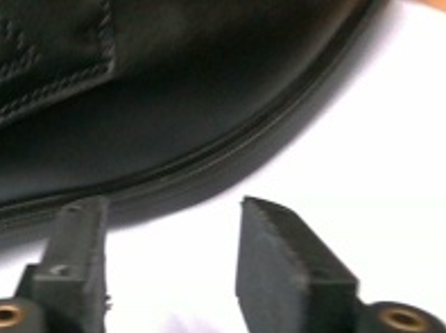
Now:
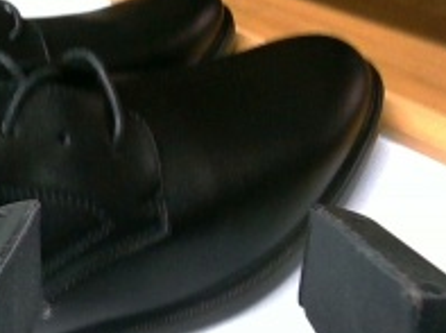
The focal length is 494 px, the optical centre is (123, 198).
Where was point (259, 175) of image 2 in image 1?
[241, 15]
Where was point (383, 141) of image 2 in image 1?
[399, 2]
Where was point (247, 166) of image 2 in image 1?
[227, 2]
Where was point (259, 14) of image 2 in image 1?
out of view
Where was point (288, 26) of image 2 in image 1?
out of view
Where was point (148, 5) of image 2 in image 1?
out of view
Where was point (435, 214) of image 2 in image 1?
out of view
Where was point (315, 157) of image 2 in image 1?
[317, 0]
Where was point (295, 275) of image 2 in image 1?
[281, 153]
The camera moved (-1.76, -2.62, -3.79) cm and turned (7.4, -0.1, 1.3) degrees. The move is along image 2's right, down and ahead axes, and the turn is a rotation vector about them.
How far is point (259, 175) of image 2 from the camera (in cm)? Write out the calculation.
Match in image 1: (241, 15)
Lens distortion: small
Without the rotation = (241, 15) rotated by (-7.4, 0.1, -1.3) degrees = (234, 82)
Parallax in y = 82 - 175 = -93 px
Pixels from centre = 82 - 198 = -116 px
Depth = (focal length × move down - pixels from centre × move ahead) / parallax = (494 × (-2.62) - (-116) × (-3.79)) / (-93) = (-1294.28 - 439.64) / (-93) = -1733.92 / (-93) = 18.6 cm
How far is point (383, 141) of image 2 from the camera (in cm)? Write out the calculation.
Match in image 1: (399, 2)
Lens distortion: small
Without the rotation = (399, 2) rotated by (-7.4, 0.1, -1.3) degrees = (385, 67)
Parallax in y = 67 - 141 = -74 px
Pixels from centre = 67 - 198 = -131 px
Depth = (focal length × move down - pixels from centre × move ahead) / parallax = (494 × (-2.62) - (-131) × (-3.79)) / (-74) = (-1294.28 - 496.49) / (-74) = -1790.77 / (-74) = 24.2 cm
